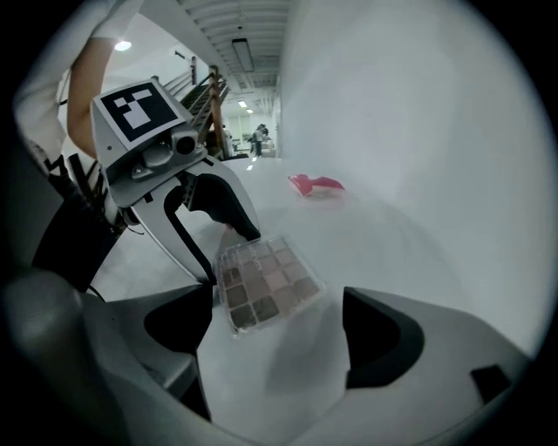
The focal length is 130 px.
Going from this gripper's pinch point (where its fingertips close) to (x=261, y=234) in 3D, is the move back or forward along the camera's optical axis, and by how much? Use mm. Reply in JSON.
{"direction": "forward", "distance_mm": 56}

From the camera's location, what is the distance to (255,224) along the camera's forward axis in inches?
5.84

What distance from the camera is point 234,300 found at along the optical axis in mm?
99

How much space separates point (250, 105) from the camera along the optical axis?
3025mm

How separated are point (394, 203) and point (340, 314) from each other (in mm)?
237

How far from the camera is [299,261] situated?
0.421ft

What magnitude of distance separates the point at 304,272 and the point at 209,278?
0.301ft

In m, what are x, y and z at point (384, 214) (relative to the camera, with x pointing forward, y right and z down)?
(0.183, 0.177, -0.012)

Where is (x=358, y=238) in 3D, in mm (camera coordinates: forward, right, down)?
(145, 99, 20)

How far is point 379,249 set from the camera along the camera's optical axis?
0.423ft

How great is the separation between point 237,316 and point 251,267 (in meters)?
0.05

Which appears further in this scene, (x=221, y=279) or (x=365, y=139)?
(x=365, y=139)

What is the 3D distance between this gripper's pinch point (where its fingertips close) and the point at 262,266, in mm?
22

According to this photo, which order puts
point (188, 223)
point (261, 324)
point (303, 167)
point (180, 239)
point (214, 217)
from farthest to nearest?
1. point (303, 167)
2. point (188, 223)
3. point (214, 217)
4. point (180, 239)
5. point (261, 324)

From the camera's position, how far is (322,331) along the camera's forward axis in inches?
3.02

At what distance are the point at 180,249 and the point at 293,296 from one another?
11.1 cm

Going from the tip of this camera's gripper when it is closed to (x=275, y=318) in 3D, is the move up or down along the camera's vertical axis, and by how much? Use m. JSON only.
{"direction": "down", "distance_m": 0.022}

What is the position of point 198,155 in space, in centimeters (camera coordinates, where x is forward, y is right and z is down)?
(12.6, -9.2, -7.6)

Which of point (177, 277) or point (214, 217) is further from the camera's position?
point (214, 217)

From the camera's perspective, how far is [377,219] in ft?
0.57

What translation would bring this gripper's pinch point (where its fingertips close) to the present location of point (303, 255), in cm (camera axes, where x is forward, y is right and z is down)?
(2.8, 3.4, -1.7)

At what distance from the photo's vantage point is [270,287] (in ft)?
0.36

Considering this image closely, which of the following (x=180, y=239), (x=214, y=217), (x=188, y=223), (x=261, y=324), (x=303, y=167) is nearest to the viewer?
(x=261, y=324)

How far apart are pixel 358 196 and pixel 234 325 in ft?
0.93

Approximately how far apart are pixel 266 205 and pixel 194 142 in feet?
0.46

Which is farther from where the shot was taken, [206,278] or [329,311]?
[206,278]

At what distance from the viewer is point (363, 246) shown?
0.443 feet
